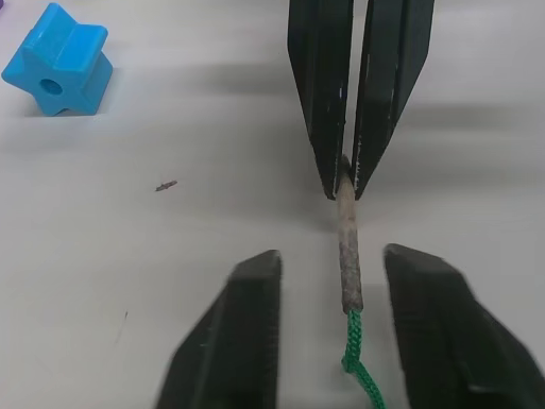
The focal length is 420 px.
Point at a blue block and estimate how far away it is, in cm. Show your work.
Position in the image: (57, 72)
Edges: (39, 107), (94, 24)
Size in the image = √((94 - 39)² + (107 - 24)²) = 100 px
Physical size ≈ 3.9 cm
Distance from the camera = focal length × physical size / size in the image = 420 × 3.9 / 100 = 16.4 cm
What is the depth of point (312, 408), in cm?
10.0
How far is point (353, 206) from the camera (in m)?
0.117
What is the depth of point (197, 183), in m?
0.143
